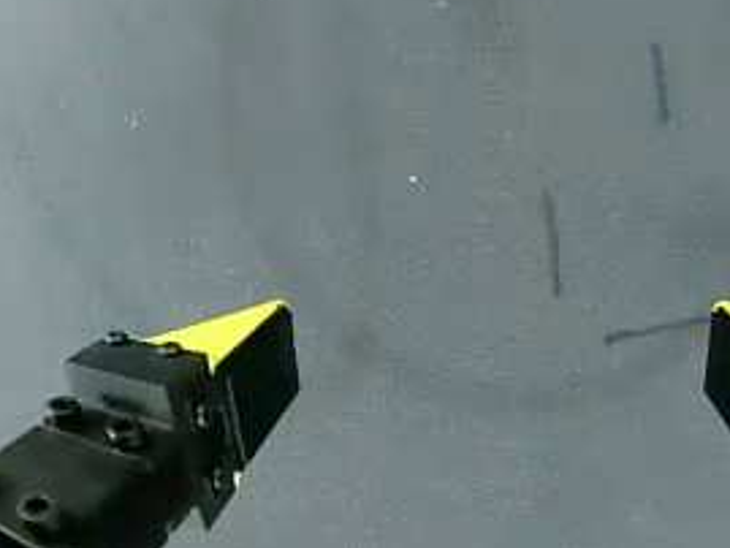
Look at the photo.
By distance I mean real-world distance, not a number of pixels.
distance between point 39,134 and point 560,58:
247 mm
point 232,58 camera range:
220 mm
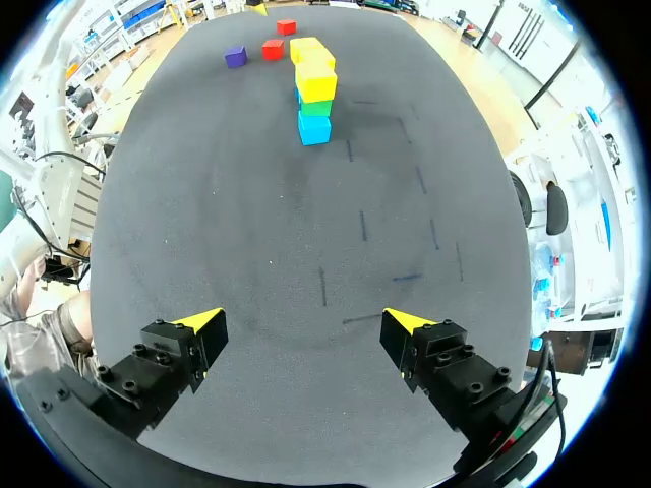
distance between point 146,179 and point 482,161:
485 mm
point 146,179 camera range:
220 mm
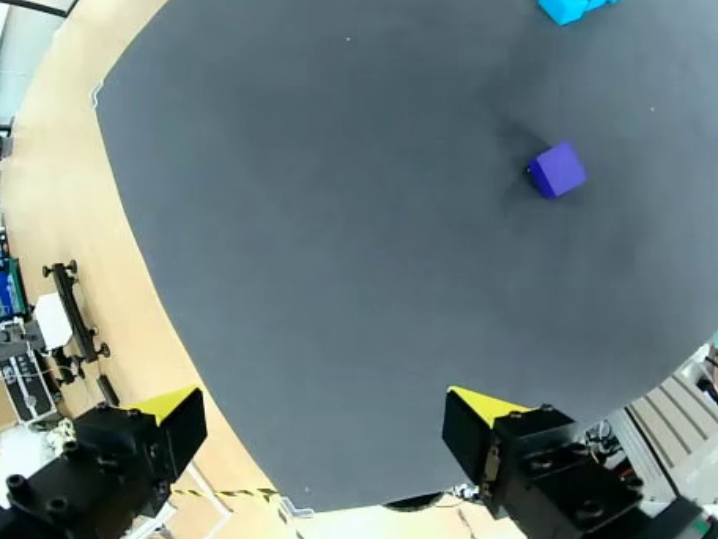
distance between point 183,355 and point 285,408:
1302 mm
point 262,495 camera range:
1400 mm
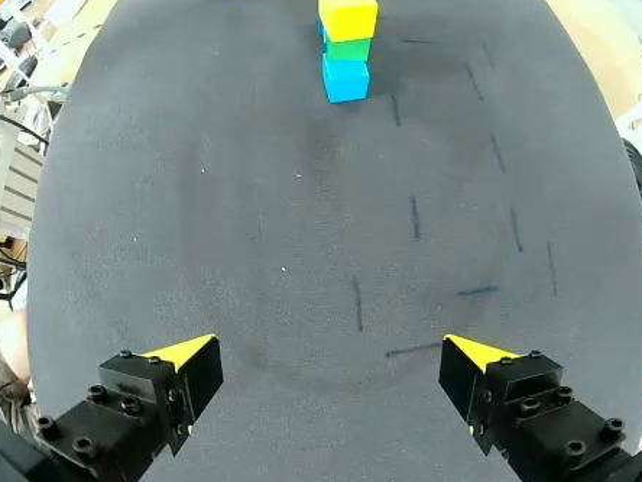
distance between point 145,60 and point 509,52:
398 mm
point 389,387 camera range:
186 mm
